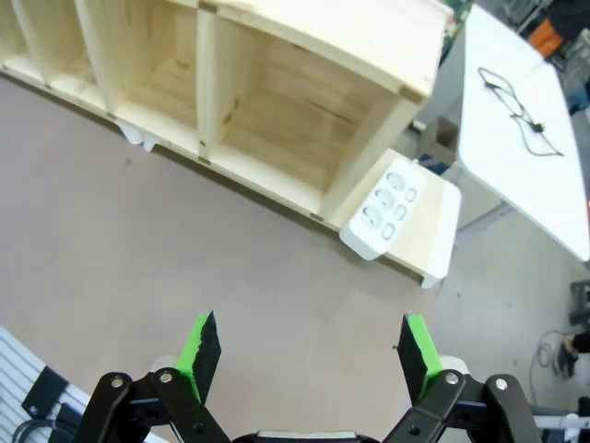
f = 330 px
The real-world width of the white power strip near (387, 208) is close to 7 centimetres.
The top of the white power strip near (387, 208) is 9 centimetres above the table.
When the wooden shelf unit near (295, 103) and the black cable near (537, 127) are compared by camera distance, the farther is the black cable.
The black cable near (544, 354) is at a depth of 163 centimetres.
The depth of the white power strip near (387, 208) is 50 centimetres.
